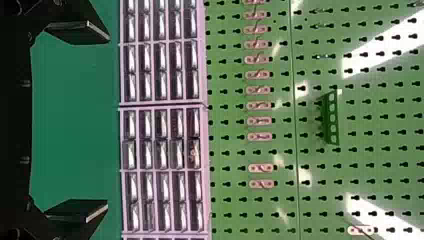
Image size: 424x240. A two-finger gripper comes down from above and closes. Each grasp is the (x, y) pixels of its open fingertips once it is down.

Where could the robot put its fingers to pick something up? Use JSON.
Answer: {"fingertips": [[177, 136], [179, 170]]}

